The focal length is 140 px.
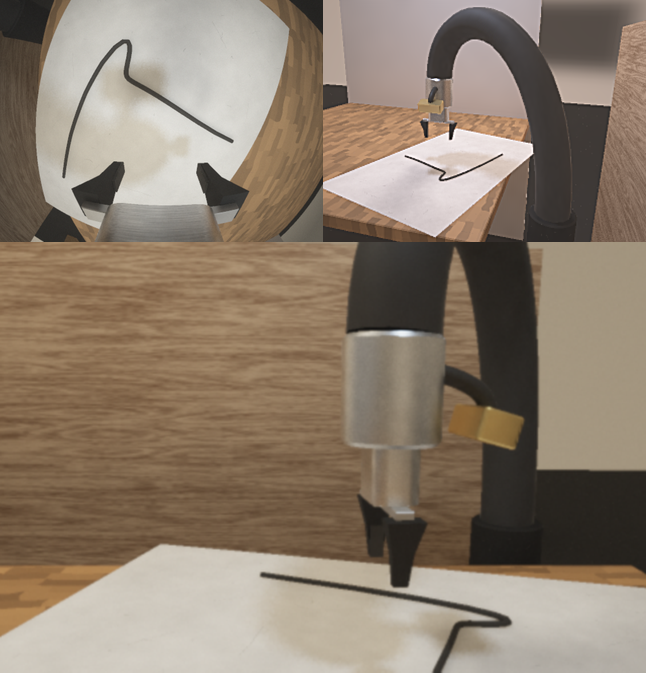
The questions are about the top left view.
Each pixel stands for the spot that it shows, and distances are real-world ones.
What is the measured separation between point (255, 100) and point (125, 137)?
0.188 m

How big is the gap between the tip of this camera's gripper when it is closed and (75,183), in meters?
0.193

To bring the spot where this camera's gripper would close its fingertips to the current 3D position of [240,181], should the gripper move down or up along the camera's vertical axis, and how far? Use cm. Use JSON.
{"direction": "down", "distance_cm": 7.0}

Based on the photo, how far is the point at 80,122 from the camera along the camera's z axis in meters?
0.164

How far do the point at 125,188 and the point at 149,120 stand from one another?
12.1 cm

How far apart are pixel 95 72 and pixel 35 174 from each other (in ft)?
2.109

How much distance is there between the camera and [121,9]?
0.125 m

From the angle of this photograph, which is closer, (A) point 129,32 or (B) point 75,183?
(A) point 129,32

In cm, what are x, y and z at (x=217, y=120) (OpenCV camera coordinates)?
(7.4, 0.0, 16.7)

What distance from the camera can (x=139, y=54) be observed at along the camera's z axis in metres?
0.143

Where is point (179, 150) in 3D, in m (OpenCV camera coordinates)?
(0.024, 0.040, 0.177)

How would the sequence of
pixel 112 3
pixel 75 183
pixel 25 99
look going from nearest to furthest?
pixel 112 3 → pixel 75 183 → pixel 25 99

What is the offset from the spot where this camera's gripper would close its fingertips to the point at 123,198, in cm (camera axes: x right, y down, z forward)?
(-6.5, 9.6, 9.5)

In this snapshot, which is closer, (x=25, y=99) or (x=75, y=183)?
(x=75, y=183)

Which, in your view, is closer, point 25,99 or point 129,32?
point 129,32

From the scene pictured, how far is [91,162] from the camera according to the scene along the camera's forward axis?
0.181 m

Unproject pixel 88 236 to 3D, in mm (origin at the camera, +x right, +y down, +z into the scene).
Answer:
(-215, 340, 256)

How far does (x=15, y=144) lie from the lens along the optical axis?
0.295 metres

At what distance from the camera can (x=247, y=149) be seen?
7.12 inches

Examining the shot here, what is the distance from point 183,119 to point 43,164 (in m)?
0.274

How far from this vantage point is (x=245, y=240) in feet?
0.985

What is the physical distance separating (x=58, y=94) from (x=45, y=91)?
29 mm

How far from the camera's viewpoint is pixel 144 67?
0.485 ft

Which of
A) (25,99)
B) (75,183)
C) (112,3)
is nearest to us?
(112,3)

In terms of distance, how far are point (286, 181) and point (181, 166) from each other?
30.7 centimetres

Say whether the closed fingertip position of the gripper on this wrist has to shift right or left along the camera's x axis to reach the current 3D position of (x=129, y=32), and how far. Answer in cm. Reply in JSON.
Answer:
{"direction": "left", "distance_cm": 3.7}

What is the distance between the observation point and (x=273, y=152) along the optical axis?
0.615 ft
